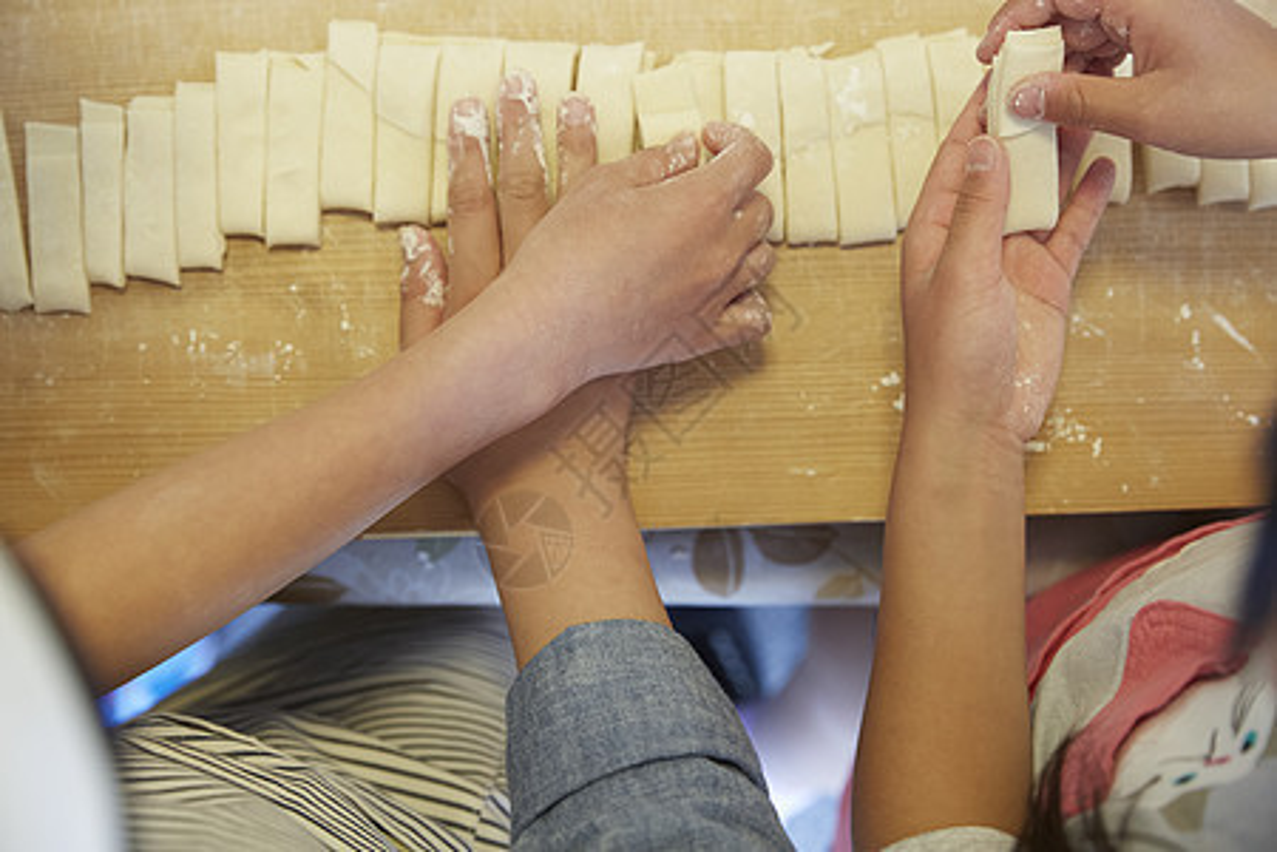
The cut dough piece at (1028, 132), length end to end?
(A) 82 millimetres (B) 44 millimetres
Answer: A
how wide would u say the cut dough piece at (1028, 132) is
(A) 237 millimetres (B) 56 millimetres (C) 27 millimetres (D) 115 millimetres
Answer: C
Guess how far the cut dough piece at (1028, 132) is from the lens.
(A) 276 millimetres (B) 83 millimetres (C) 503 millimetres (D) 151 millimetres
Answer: C
